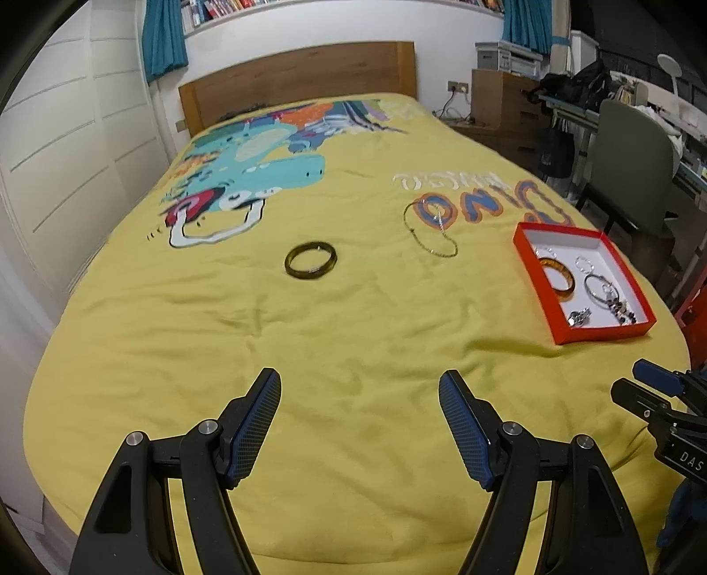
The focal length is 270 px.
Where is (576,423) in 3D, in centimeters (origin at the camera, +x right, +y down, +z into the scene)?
(21.8, 12.3, 18.6)

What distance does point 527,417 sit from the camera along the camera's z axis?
0.682ft

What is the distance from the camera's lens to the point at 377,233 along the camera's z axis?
1.356 ft

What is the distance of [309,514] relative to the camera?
0.572 feet

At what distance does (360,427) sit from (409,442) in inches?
1.81

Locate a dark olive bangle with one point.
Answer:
(310,266)

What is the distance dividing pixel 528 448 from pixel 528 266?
0.344 metres

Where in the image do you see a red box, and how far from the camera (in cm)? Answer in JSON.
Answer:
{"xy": [540, 274], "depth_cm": 30.0}

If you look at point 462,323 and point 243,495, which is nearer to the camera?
point 243,495

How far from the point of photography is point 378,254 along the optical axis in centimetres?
37.9

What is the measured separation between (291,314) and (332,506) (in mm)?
218

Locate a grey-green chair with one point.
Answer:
[632, 146]

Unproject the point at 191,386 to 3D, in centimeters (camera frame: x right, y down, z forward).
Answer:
(-19.8, 9.9, 26.5)

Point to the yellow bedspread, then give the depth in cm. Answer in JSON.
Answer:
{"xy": [309, 336], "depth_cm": 29.9}

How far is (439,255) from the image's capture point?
0.368 m

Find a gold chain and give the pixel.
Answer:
(431,230)

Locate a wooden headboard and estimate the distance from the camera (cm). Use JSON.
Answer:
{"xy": [301, 75], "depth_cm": 123.5}

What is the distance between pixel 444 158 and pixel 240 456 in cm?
80.5

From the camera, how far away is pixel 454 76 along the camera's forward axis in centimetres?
133.9

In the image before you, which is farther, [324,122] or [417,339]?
[324,122]

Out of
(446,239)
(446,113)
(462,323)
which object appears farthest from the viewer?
(446,113)

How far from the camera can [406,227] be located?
0.420m

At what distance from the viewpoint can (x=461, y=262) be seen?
14.02 inches
